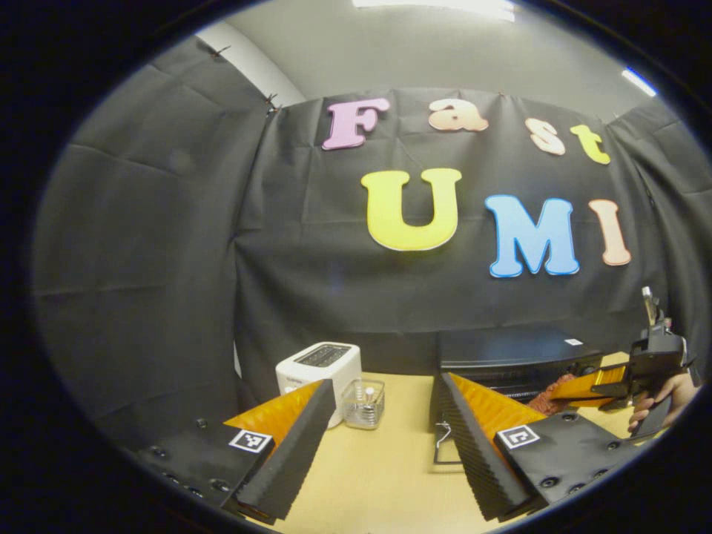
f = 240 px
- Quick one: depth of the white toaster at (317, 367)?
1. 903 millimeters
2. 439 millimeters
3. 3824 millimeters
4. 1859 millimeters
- 2
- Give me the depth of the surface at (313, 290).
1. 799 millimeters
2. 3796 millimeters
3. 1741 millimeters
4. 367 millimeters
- 1
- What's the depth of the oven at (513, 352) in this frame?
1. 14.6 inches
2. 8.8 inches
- 1
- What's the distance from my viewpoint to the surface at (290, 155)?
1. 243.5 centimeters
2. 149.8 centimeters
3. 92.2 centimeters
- 3
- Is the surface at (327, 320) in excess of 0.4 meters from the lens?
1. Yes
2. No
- 1
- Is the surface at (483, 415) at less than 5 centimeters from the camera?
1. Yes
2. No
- 2
